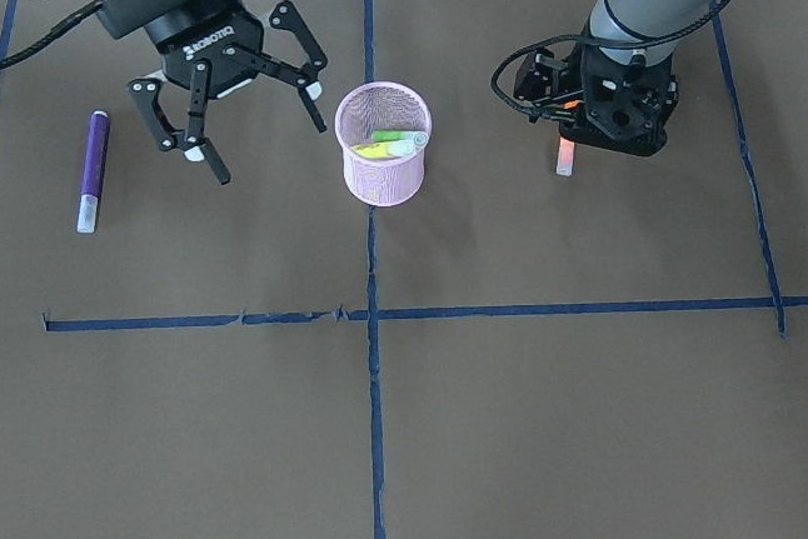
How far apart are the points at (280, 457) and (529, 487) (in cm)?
22.6
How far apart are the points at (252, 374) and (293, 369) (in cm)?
3.8
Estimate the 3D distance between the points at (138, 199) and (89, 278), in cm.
9.2
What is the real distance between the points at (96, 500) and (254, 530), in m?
0.14
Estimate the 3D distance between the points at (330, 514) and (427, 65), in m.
0.48
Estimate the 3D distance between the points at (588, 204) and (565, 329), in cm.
13.7
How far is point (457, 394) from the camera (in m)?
0.81
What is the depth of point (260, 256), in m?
0.85
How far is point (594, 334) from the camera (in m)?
0.84
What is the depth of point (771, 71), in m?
0.97
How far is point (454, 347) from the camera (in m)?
0.82
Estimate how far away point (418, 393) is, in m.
0.81
